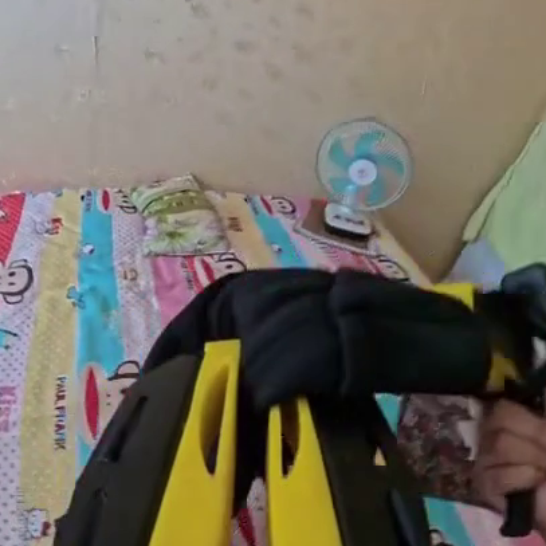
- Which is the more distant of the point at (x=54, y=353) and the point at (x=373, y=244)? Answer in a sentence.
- The point at (x=373, y=244) is the more distant one.
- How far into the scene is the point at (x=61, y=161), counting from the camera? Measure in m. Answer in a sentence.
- It's about 1.06 m away.
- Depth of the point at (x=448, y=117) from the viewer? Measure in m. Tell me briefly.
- Somewhere near 1.38 m.
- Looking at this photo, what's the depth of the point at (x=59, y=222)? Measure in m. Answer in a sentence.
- The point at (x=59, y=222) sits about 0.96 m away.
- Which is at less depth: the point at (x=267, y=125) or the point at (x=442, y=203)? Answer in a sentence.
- The point at (x=267, y=125) is closer.
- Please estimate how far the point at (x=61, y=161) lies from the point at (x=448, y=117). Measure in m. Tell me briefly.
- Around 1.41 m.
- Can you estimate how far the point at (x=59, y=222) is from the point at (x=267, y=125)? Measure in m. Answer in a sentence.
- My estimate is 0.72 m.
